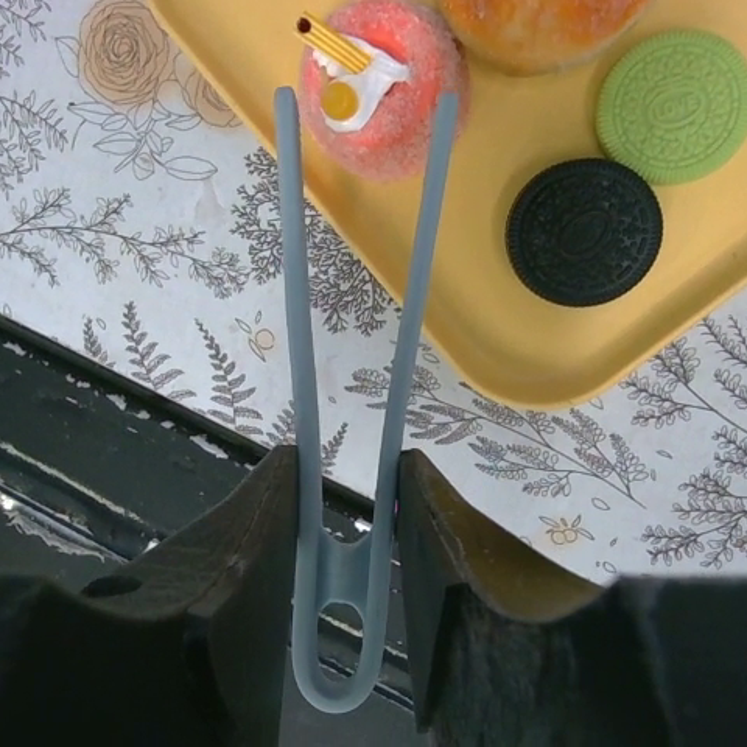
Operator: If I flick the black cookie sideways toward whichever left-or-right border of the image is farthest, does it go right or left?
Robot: Left
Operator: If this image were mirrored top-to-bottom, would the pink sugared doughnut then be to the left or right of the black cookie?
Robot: Left
